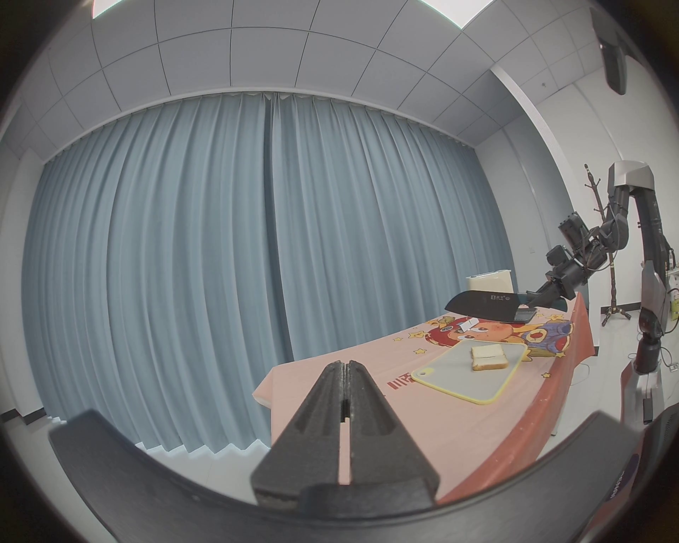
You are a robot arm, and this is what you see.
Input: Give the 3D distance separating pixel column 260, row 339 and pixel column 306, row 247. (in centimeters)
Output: 63.3
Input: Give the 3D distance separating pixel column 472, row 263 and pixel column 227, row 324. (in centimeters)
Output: 230.4
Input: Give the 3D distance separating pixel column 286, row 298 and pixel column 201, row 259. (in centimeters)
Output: 57.3
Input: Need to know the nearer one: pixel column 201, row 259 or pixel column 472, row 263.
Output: pixel column 201, row 259
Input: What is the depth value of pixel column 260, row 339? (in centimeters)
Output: 99.1
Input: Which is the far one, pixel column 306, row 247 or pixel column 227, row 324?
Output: pixel column 306, row 247
